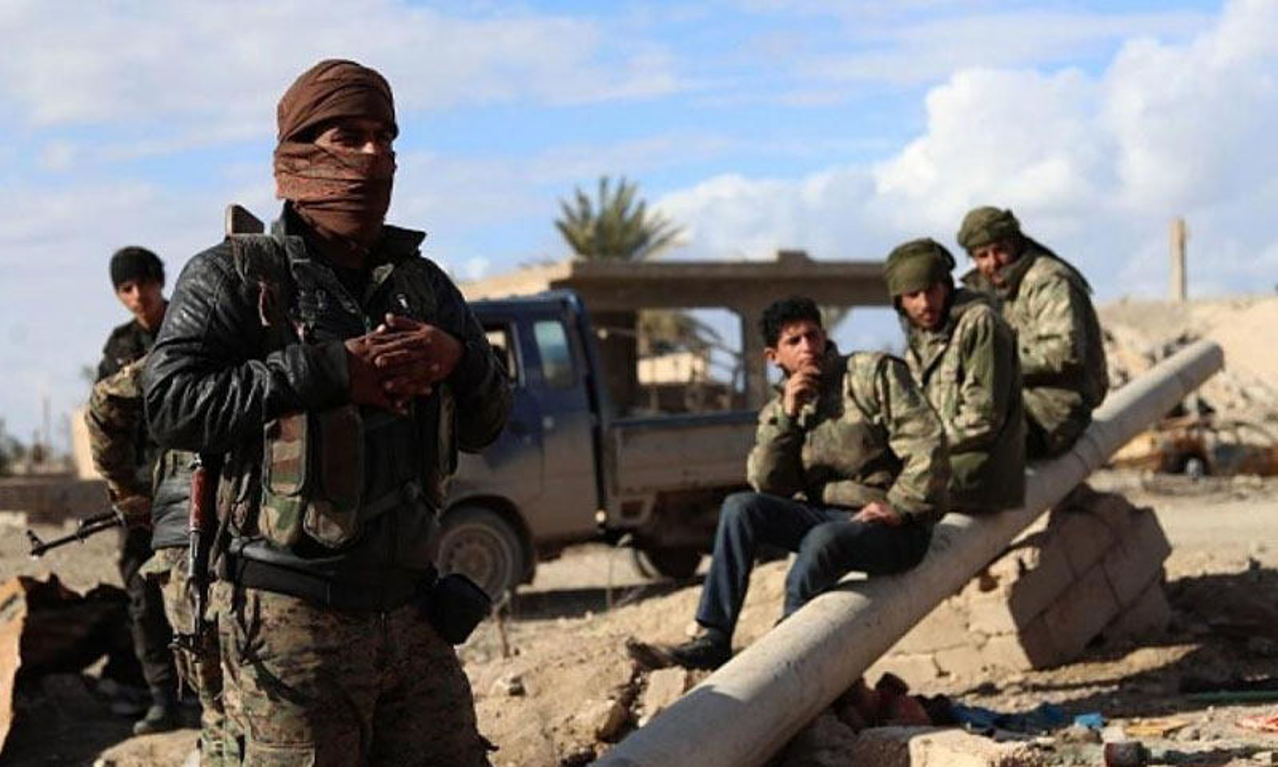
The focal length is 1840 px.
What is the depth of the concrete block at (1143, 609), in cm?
845.3
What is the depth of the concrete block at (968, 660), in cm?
789.5
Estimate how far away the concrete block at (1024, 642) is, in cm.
785.9
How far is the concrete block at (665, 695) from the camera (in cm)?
626.6
